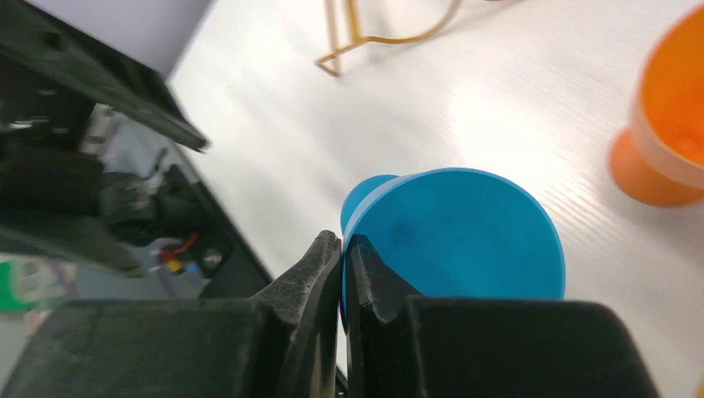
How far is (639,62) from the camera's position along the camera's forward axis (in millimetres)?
292

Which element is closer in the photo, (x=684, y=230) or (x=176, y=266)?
(x=684, y=230)

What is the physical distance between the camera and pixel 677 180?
184 millimetres

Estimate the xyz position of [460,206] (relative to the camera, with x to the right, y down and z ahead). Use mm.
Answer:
(47, 4, 151)

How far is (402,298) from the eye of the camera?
3.15 inches

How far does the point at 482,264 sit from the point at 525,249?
22 millimetres

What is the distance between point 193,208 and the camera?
1.739 feet

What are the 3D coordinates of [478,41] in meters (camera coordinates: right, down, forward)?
(0.131, -0.159, 0.361)

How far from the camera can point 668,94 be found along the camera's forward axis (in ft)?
0.635

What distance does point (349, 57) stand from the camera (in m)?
0.441

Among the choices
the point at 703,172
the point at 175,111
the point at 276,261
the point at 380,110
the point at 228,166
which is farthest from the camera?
the point at 228,166

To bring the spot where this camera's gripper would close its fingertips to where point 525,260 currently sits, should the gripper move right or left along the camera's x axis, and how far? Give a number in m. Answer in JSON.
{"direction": "right", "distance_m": 0.073}

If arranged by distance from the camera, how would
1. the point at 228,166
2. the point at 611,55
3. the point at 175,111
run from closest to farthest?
the point at 175,111 < the point at 611,55 < the point at 228,166

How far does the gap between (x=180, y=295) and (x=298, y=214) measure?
0.259 meters

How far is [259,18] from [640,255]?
1.778 feet

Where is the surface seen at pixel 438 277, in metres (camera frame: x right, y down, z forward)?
(0.042, 0.038, 0.168)

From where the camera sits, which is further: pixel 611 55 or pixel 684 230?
pixel 611 55

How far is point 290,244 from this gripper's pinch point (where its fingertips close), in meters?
0.322

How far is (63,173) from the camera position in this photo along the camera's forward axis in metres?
0.215

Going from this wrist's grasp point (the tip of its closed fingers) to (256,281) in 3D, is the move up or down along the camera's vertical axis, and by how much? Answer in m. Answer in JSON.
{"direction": "down", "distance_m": 0.094}

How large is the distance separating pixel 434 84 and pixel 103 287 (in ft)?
2.268

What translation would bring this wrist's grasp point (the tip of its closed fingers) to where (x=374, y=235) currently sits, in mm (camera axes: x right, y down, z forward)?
(14, -1, 16)

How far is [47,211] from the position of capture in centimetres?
21.2

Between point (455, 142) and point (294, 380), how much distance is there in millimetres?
338

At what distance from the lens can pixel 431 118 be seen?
0.379 metres

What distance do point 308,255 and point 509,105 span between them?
0.301 metres
